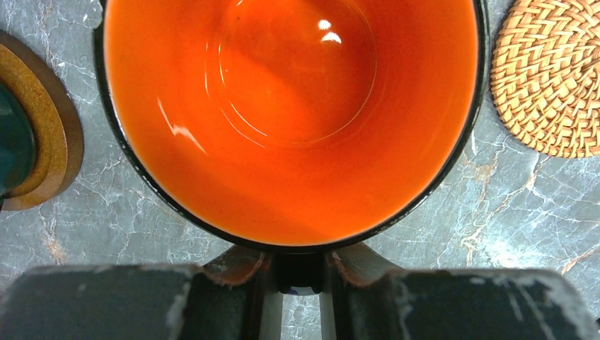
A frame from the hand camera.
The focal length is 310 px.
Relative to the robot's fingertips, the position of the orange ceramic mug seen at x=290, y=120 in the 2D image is higher.
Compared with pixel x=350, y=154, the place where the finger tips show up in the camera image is lower.
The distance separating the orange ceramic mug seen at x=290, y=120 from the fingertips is 4.3 centimeters.
